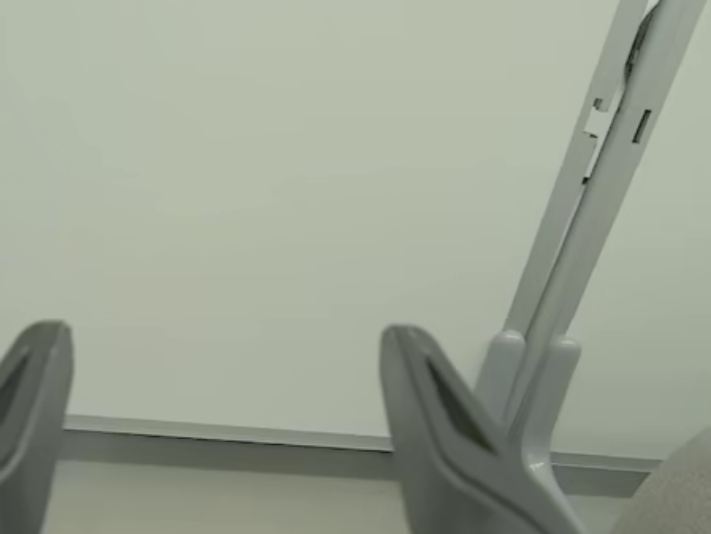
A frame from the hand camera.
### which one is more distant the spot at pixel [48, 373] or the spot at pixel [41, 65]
the spot at pixel [41, 65]

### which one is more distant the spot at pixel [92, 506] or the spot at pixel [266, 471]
the spot at pixel [266, 471]

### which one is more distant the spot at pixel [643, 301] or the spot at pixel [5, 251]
the spot at pixel [643, 301]

